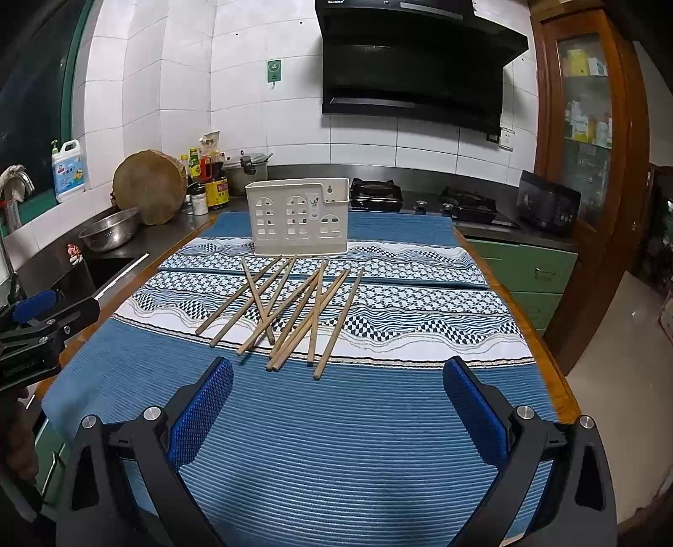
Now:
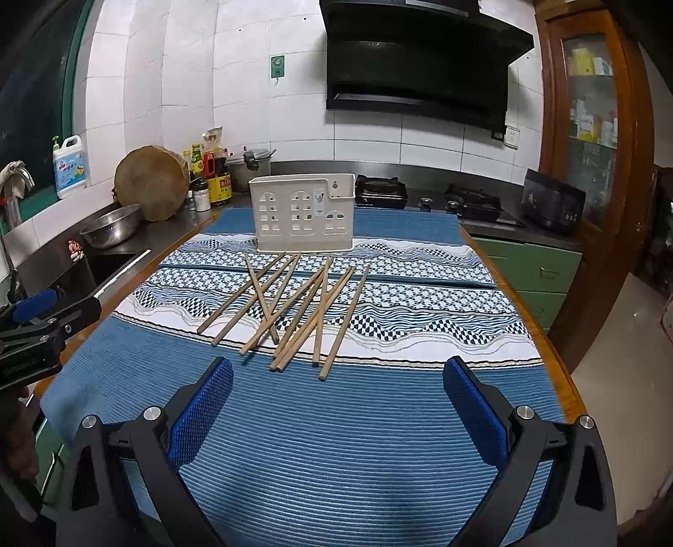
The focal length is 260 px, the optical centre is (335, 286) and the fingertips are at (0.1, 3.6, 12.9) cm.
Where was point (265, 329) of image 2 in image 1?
[261, 330]
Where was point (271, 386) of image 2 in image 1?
[267, 385]
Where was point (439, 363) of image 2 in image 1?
[431, 362]
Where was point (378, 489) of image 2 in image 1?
[370, 484]
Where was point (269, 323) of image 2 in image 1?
[266, 325]
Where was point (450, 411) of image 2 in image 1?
[441, 409]
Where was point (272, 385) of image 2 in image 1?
[268, 384]
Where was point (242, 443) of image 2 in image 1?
[240, 440]
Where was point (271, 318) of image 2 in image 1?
[267, 320]
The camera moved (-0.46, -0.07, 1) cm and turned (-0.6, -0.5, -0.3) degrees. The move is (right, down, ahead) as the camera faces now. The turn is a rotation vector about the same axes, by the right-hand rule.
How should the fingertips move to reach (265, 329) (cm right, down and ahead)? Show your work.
Match in image 1: (261, 330)
Lens distortion: small
With the camera's turn undone = (261, 330) rotated by (0.6, 0.5, 0.3) degrees = (263, 327)
Disparity in x = 263 - 265 = -2 px, too small to triangulate
Estimated depth ≈ 30.3 cm
Right of the camera ≈ -8.5 cm
Down from the camera ≈ 5.2 cm
Offset = (right, down, depth) - fingertips = (-8.5, 5.2, 30.3) - (0.1, 3.6, 12.9) = (-8.6, 1.6, 17.4) cm
Is that point where the fingertips would close? no
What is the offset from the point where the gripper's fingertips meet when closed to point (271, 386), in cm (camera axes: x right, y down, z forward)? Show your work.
Match in image 1: (267, 385)
Lens distortion: small
With the camera's turn undone = (267, 385) rotated by (0.6, 0.5, 0.3) degrees = (269, 381)
Disparity in y = 381 - 386 = -5 px, too small to triangulate
Estimated depth ≈ 25.0 cm
Right of the camera ≈ -6.6 cm
Down from the camera ≈ 10.4 cm
Offset = (right, down, depth) - fingertips = (-6.6, 10.4, 25.0) - (0.1, 3.6, 12.9) = (-6.7, 6.8, 12.1) cm
Is that point where the fingertips would close? no
